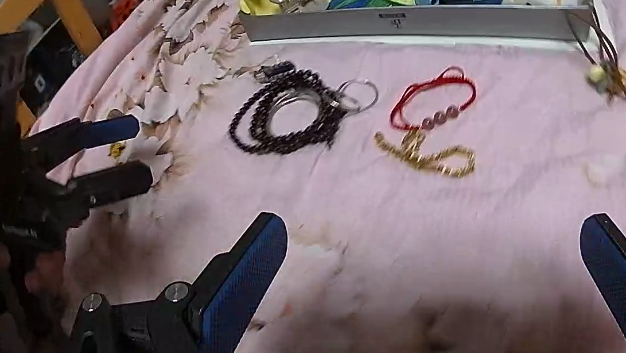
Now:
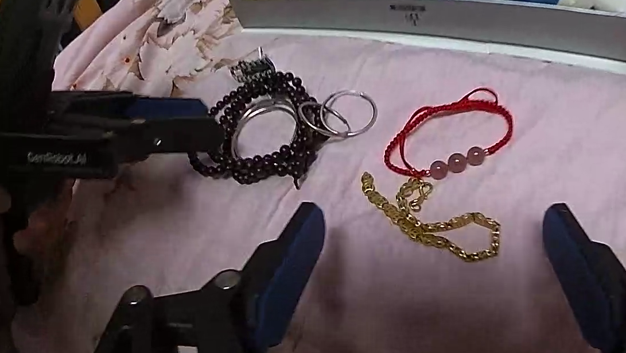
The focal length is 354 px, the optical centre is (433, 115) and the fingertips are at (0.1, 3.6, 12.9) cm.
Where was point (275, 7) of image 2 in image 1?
[281, 22]
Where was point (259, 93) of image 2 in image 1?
[284, 88]
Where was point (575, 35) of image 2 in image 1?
[518, 25]
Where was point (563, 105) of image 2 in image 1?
[511, 74]
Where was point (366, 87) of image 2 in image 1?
[368, 76]
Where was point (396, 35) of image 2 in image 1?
[384, 37]
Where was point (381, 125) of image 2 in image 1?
[384, 100]
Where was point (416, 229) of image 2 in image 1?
[418, 162]
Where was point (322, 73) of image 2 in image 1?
[333, 68]
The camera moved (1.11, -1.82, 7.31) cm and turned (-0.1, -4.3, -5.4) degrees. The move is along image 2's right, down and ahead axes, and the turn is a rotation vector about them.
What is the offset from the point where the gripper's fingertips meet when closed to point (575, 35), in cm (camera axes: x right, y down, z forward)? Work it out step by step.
In image 1: (518, 25)
Lens distortion: too large to triangulate
Depth by eye ~ 18.7 cm
Right of the camera ~ 8.2 cm
Down from the camera ~ -4.5 cm
From the fingertips = (right, down, depth) - fingertips = (8.2, -4.5, 18.7) - (0.1, 3.6, 12.9) = (8.1, -8.1, 5.8) cm
Would closing now pinch that exact spot? no
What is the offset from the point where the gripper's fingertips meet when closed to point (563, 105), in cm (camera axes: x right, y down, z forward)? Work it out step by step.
In image 1: (511, 74)
Lens distortion: small
Corrected for the turn = (511, 74) rotated by (0.1, 4.3, 5.4) degrees = (543, 81)
Shift in y = 81 - 105 = -24 px
Pixels from centre = 81 - 115 = -34 px
Depth = (focal length * move down - pixels from centre * move ahead) / shift = (354 * (-1.82) - (-34) * 7.31) / (-24) = (-644.28 - (-248.54)) / (-24) = -395.74 / (-24) = 16.5 cm
Right of the camera ~ 6.4 cm
Down from the camera ~ -0.5 cm
From the fingertips = (right, down, depth) - fingertips = (6.4, -0.5, 16.5) - (0.1, 3.6, 12.9) = (6.3, -4.1, 3.6) cm
Would closing now pinch that exact spot? no
